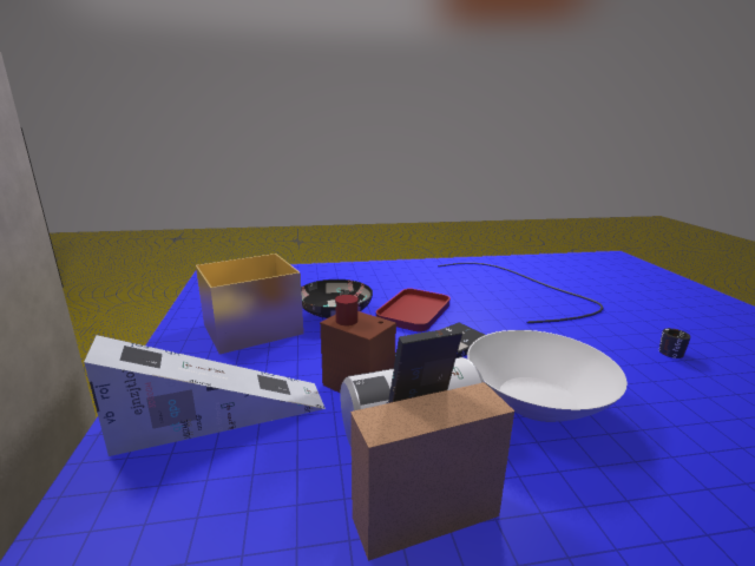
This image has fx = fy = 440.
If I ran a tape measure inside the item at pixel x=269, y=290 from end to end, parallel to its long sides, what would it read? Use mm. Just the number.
108
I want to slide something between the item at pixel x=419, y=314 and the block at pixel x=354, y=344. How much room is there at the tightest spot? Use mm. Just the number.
124
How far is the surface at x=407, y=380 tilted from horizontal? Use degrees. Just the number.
76
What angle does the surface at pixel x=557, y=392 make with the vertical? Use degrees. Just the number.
89
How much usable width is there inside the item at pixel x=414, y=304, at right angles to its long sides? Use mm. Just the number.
77
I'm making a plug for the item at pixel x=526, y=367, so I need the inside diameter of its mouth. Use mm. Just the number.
149
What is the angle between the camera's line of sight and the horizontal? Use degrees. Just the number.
21
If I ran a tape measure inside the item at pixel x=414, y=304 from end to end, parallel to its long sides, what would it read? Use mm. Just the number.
118
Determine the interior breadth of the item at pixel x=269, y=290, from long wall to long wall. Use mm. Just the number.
93
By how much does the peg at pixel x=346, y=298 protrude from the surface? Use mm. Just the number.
25
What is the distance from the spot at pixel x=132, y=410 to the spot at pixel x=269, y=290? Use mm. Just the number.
217
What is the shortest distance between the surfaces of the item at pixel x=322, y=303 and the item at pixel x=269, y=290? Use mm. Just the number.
11
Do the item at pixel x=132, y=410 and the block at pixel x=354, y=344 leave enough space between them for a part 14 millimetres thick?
No
